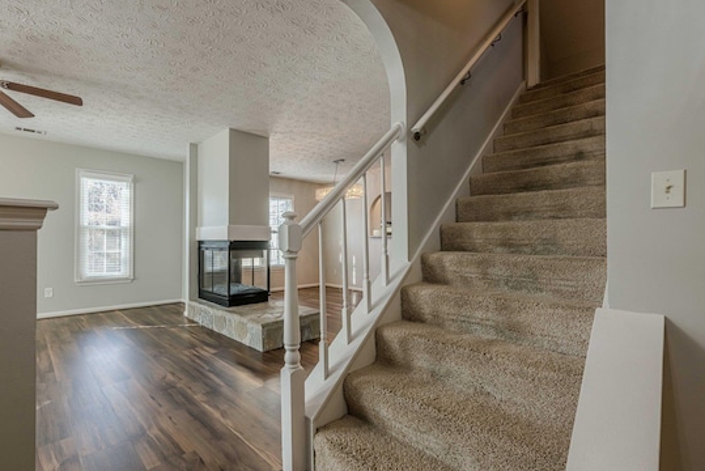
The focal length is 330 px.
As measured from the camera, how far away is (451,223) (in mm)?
2417

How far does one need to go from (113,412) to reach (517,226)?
2.71 m

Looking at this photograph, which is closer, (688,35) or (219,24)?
(688,35)

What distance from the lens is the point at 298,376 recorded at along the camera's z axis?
56.5 inches

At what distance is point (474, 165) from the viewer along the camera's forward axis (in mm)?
2671

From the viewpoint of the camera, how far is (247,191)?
4.28 m

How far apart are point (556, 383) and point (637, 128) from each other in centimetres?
91

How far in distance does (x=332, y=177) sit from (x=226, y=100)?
3.94 metres

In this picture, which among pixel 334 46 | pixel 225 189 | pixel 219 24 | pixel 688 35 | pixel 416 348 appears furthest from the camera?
pixel 225 189

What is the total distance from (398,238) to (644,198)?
3.88 ft

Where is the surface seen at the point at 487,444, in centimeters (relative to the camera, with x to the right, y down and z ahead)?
(46, 73, 117)

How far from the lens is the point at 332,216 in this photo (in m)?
8.00

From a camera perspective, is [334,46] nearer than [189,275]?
Yes

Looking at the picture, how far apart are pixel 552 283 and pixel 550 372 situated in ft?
1.84

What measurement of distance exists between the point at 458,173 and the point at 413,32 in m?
0.99

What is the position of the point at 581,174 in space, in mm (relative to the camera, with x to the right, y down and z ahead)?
(1416, -377, 2195)

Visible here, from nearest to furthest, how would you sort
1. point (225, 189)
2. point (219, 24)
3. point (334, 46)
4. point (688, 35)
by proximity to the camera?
point (688, 35) → point (219, 24) → point (334, 46) → point (225, 189)

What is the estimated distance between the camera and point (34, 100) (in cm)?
304

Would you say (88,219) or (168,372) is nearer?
(168,372)

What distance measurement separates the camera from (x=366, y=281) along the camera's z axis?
1862 mm

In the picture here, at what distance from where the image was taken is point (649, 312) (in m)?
1.14

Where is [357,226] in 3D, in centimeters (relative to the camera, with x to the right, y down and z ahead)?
(8, -18, 722)

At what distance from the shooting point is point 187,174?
4.66m
